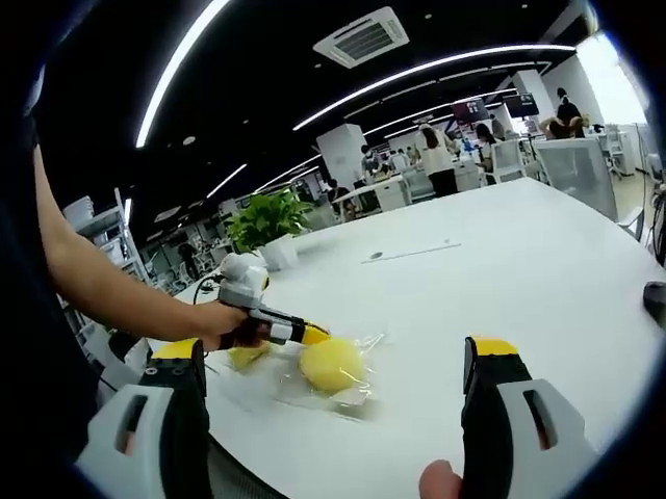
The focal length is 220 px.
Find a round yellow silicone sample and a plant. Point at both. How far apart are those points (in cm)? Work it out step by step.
Round yellow silicone sample: at (331, 364), depth ≈ 25.0 cm
Plant: at (272, 217), depth ≈ 84.8 cm
Difference in the image plane ≈ 35.9 cm
Depth difference = 84.8 - 25.0 = 59.8 cm
Total distance = √(difference in the image plane² + depth difference²) = √(35.9² + 59.8²) = 69.7 cm
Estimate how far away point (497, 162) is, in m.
1.80
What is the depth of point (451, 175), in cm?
235.1
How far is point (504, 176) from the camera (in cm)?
181.7
